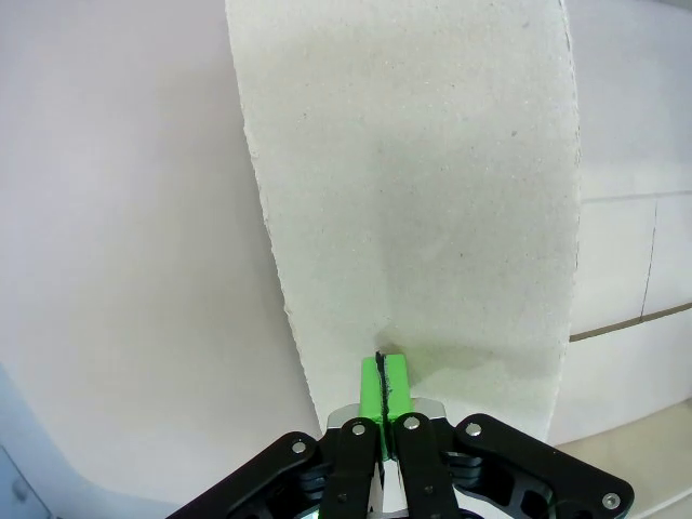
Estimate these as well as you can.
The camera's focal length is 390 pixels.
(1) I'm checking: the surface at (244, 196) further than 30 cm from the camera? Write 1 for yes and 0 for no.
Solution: 0
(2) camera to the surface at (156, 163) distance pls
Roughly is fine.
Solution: 21 cm
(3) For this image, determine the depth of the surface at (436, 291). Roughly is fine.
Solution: 13 cm
